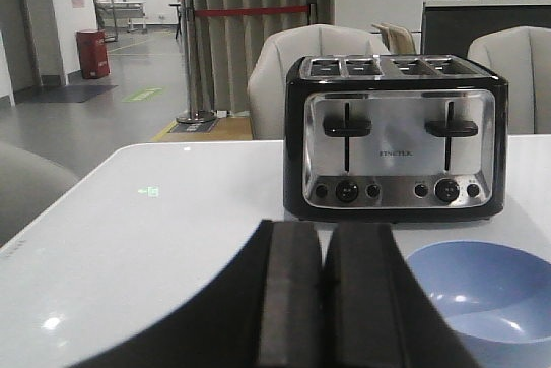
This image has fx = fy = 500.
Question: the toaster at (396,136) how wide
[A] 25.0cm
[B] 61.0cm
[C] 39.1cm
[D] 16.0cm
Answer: A

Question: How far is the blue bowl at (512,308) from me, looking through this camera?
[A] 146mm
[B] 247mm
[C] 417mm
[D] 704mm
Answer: C

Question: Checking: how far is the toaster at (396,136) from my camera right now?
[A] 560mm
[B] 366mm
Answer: A

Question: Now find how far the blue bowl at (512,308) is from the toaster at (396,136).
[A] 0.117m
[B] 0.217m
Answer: B

